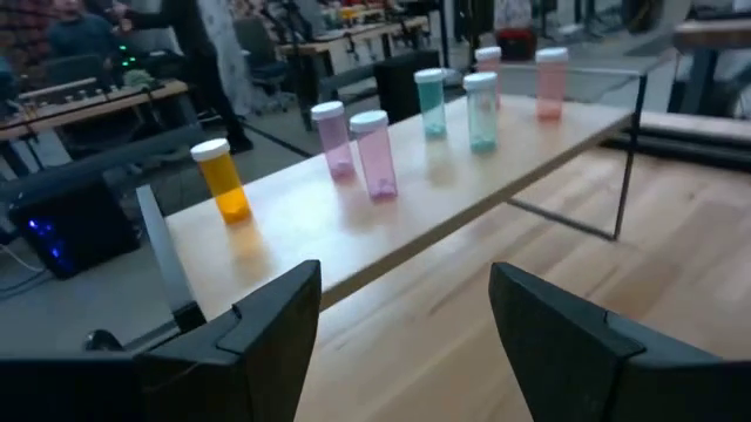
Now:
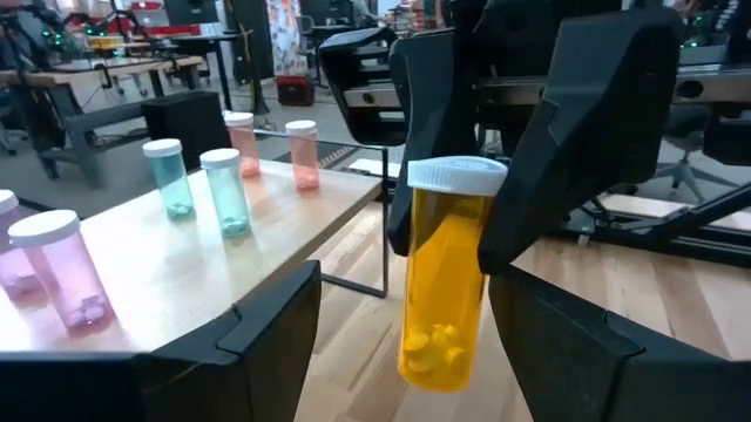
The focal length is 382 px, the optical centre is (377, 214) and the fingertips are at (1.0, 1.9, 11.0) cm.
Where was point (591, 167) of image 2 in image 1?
out of view
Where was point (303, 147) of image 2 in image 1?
[552, 76]
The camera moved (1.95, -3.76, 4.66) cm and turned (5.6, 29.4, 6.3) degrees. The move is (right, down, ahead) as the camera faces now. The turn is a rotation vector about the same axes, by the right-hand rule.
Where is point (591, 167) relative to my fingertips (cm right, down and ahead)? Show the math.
Same point in image 1: out of view, so can't triangulate
Estimated depth ≈ 10.8 cm
Right of the camera = (x - centre x) · depth / focal length = (591 - 377) · 10.8 / 382 = 6.1 cm
Down from the camera = (y - centre y) · depth / focal length = (167 - 214) · 10.8 / 382 = -1.3 cm
Offset = (right, down, depth) - fingertips = (6.1, -1.3, 10.8) - (1.0, 1.9, 11.0) = (5.1, -3.2, -0.2) cm
Is that point where the fingertips would close? no
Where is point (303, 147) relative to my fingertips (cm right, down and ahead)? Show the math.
Same point in image 1: (552, 76)
Lens distortion: small
With the camera's turn undone = (552, 76) rotated by (-5.6, -29.4, -6.3) degrees = (331, 120)
Disparity in x = 331 - 303 = 28 px
Pixels from centre = 331 - 377 = -46 px
Depth = (focal length · move right - pixels from centre · move ahead) / disparity = (382 · 1.95 - (-46) · 4.66) / 28 = (744.9 - (-214.36)) / 28 = 959.26 / 28 = 34.3 cm
Right of the camera = (x - centre x) · depth / focal length = (303 - 377) · 34.3 / 382 = -6.6 cm
Down from the camera = (y - centre y) · depth / focal length = (147 - 214) · 34.3 / 382 = -6.0 cm
Offset = (right, down, depth) - fingertips = (-6.6, -6.0, 34.3) - (1.0, 1.9, 11.0) = (-7.6, -7.9, 23.3) cm
Is that point where the fingertips would close? no
